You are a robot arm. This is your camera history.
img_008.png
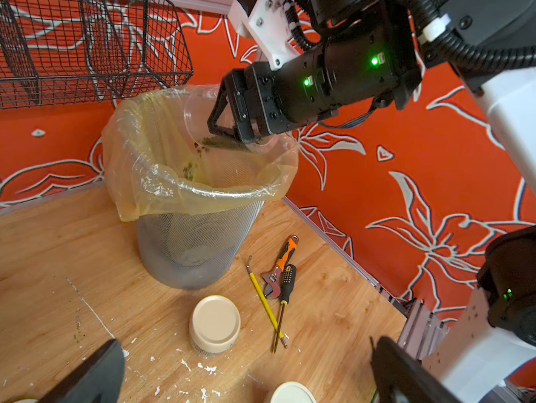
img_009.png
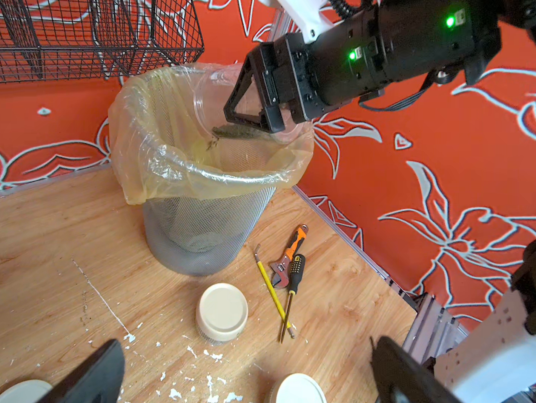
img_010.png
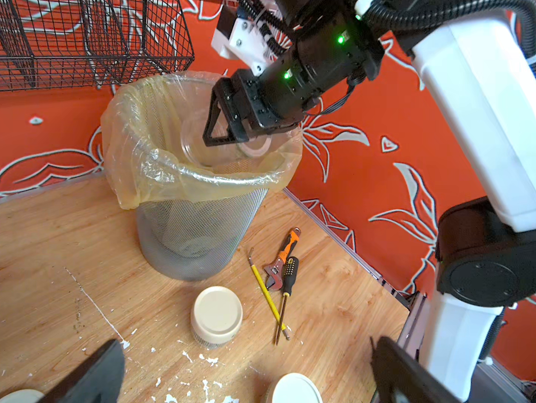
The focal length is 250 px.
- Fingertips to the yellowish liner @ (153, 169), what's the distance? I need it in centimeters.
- about 25 centimetres
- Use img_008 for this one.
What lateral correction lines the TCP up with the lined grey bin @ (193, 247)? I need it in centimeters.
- left by 9 centimetres
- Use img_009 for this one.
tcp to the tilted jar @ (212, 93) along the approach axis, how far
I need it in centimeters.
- about 43 centimetres
